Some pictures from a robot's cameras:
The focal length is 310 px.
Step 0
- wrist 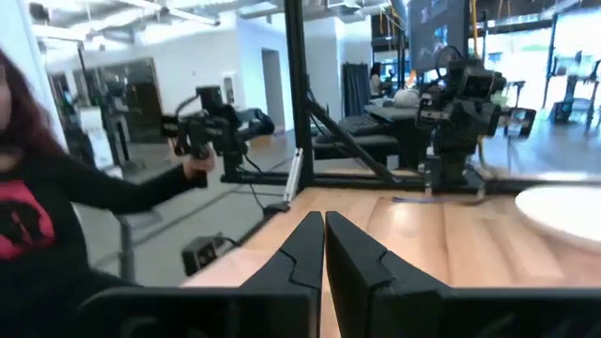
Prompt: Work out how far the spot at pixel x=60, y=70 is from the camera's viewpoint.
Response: 4.41 m

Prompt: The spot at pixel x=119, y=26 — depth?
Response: 5.02 m

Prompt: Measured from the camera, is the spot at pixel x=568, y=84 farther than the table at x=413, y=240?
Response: yes

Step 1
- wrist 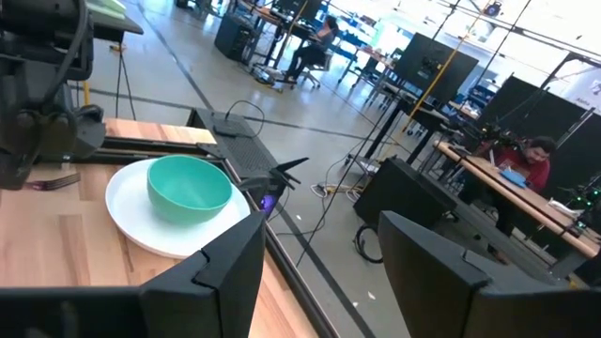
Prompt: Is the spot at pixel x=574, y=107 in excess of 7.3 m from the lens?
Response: no

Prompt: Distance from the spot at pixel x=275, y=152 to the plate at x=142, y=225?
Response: 2.48 m

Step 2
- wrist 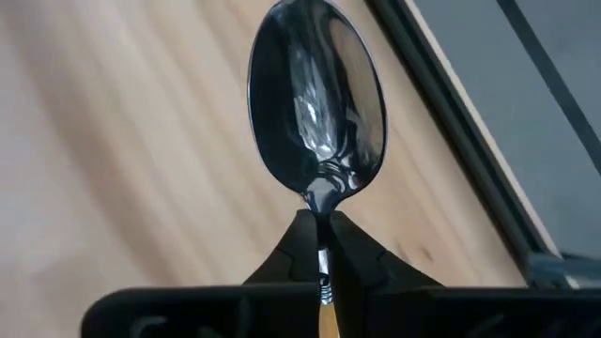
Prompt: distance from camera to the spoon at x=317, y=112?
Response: 0.11 m

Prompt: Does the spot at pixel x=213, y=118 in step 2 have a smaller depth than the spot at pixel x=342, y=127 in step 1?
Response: yes

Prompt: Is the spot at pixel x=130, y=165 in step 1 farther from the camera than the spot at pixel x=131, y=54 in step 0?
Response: no

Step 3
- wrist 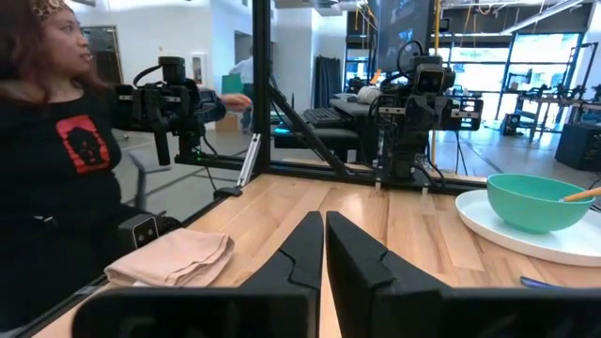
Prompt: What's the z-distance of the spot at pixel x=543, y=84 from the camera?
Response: 5.09 m

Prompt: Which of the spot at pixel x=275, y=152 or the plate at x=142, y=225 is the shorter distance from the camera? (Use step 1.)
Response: the plate at x=142, y=225

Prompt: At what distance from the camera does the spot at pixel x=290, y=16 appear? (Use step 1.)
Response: 4.69 m

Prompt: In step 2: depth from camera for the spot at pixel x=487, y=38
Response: 1.25 m

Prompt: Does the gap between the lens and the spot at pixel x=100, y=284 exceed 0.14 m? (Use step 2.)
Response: yes

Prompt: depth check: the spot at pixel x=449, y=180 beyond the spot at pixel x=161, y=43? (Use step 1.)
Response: no

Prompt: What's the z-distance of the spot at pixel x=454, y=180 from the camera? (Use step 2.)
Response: 0.26 m

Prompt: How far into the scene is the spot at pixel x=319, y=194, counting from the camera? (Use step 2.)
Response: 0.11 m

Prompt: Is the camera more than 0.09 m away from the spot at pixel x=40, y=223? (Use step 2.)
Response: yes

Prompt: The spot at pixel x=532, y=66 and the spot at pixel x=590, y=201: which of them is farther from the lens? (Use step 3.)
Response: the spot at pixel x=532, y=66

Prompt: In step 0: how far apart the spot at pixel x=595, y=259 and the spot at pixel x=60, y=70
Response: 5.80 m

